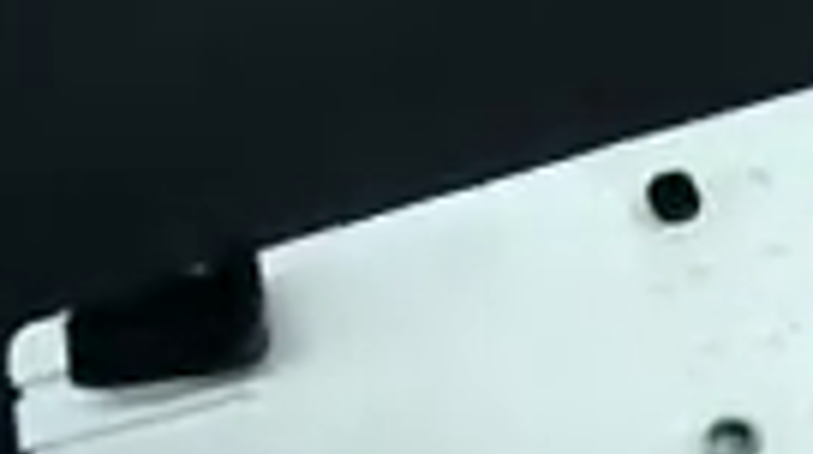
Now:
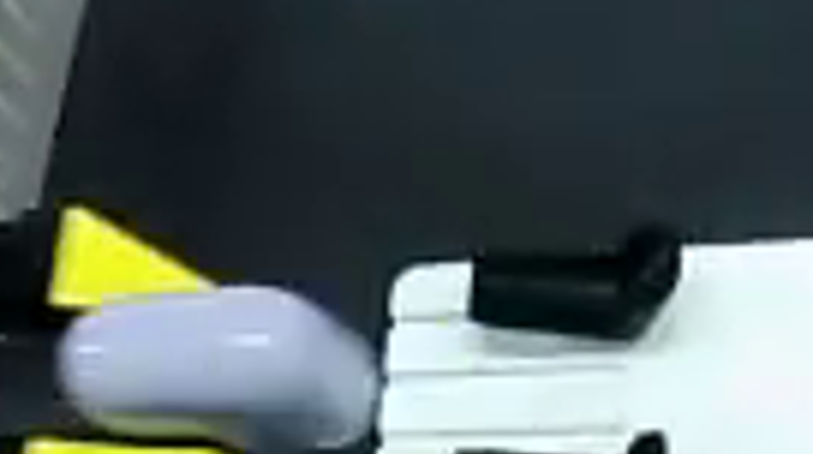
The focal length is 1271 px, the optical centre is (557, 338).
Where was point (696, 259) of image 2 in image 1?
[288, 260]
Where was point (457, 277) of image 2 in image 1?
[57, 334]
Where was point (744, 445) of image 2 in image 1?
out of view
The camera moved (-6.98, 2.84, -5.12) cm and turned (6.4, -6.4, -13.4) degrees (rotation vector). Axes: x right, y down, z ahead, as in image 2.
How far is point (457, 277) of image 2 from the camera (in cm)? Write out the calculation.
Same point in image 1: (57, 334)
Lens distortion: too large to triangulate
Depth by eye ≈ 41.0 cm
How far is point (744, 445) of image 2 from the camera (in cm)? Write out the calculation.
Same point in image 1: out of view, so can't triangulate
Depth by eye ≈ 36.4 cm
